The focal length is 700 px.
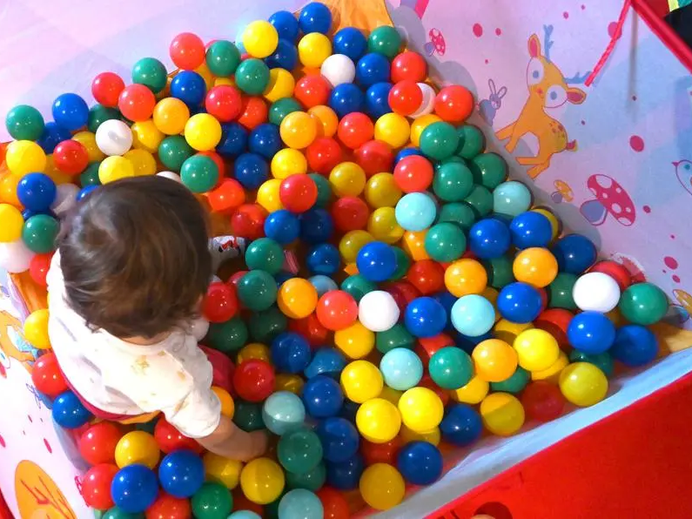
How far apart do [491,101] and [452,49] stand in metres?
0.13

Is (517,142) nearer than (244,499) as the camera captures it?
No

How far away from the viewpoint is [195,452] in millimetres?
1061

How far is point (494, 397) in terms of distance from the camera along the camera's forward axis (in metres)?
1.15

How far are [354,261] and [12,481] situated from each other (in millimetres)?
658

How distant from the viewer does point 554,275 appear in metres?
1.21

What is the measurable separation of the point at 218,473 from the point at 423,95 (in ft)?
2.59

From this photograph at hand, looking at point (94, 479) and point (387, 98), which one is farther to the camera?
point (387, 98)

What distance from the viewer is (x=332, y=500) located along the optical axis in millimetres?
1064

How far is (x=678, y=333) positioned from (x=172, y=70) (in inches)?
42.5

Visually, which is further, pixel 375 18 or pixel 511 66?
pixel 375 18

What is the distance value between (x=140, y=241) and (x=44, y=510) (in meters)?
0.54

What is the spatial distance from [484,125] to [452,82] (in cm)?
12

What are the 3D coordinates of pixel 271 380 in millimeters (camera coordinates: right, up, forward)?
(-119, -193, 1119)

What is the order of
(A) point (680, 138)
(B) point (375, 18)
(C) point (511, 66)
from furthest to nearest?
(B) point (375, 18) > (C) point (511, 66) > (A) point (680, 138)

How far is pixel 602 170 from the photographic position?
1.15 m

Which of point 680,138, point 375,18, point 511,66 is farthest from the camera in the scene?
point 375,18

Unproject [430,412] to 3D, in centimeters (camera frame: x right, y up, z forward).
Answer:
(13, -24, 110)

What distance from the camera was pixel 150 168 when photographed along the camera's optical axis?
1.34m

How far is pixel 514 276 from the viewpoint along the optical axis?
49.0 inches

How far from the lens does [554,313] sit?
48.0 inches

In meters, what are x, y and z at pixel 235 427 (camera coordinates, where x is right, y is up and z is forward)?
(-0.17, -0.25, 1.06)

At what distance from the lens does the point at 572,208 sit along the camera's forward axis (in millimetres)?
1276
